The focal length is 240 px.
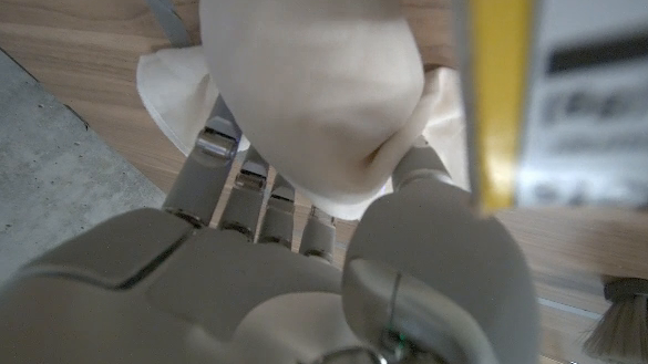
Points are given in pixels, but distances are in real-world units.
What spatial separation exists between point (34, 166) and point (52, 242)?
0.089 m

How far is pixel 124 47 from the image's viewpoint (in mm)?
173

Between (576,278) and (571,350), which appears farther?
(571,350)

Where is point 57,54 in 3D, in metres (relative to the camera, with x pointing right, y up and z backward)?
(-0.224, 0.099, -0.205)

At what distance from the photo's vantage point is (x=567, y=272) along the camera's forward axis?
0.725 ft

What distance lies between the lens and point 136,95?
0.216m

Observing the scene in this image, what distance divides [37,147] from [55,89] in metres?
0.068

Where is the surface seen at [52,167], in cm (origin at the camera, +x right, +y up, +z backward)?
(-31.5, 1.6, -28.3)

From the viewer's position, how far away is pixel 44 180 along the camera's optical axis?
27.9cm

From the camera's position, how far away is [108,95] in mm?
231

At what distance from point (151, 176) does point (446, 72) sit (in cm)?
41.9

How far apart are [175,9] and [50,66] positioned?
188 mm

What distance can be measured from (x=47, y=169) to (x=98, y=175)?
52 mm

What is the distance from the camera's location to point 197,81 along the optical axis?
0.148m

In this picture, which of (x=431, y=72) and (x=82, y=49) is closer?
(x=431, y=72)

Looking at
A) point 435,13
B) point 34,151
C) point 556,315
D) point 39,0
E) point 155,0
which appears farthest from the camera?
point 556,315

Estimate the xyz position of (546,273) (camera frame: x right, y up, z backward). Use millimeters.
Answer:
(211, -80, -234)

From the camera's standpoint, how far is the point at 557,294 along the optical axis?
0.260m

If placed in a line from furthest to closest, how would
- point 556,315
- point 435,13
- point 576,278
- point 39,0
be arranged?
point 556,315 → point 576,278 → point 39,0 → point 435,13

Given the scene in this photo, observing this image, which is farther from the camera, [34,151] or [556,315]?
[556,315]

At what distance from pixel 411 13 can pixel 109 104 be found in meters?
0.287

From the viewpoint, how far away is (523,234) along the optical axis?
0.198 meters

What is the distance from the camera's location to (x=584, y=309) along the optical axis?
26.8cm
